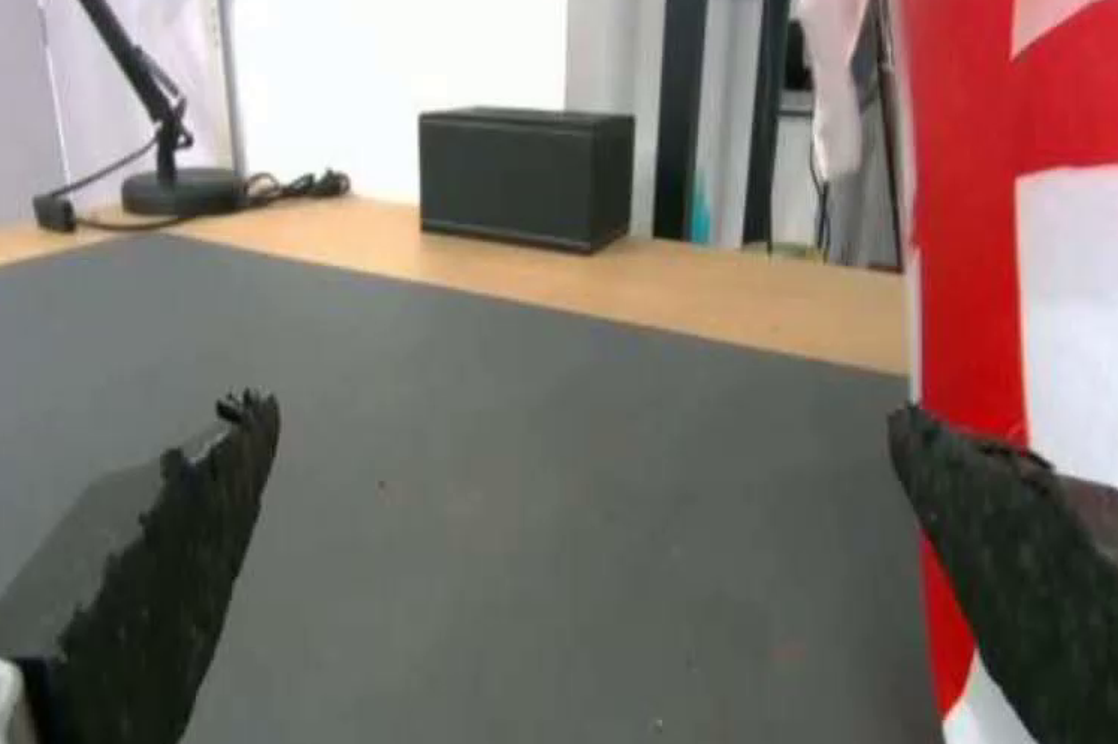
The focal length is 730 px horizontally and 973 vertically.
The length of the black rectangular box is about 23 centimetres.
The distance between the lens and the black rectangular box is 74 centimetres.
